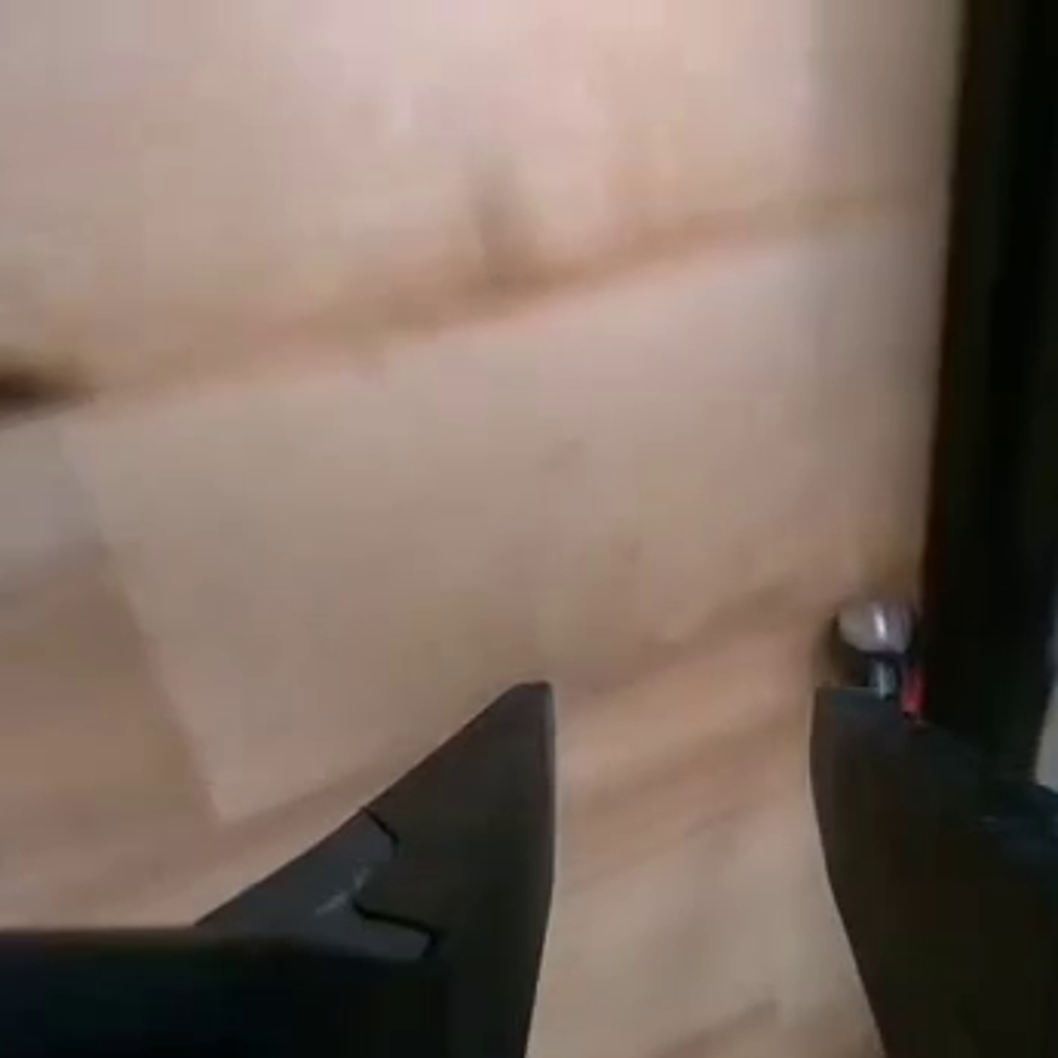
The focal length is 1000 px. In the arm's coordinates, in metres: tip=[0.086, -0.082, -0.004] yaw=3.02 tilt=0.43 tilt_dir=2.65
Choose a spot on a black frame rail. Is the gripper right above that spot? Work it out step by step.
Black frame rail: pixel (1047, 366)
Where the gripper would land: (667, 683)
Error right in the picture ≈ 0.037 m
Error up in the picture ≈ 0.037 m
Picture right, in the arm's axes = (cos(yaw), sin(yaw)) = (cos(3.02), sin(3.02)) = (-0.993, 0.121)
Picture up, in the arm's axes = (-sin(yaw), cos(yaw)) = (-0.121, -0.993)
Move = error right · picture right + error up · picture up = 0.037 · (-0.993, 0.121) + 0.037 · (-0.121, -0.993) = (-0.041, -0.032) m
Target = tip + move = (0.086, -0.082) + (-0.041, -0.032) = (0.045, -0.114) m
Length of the move = √((-0.041)² + (-0.032)²) = 0.052 m
Lined up (within 0.02 m)? 0.052 ≥ 0.02, so no
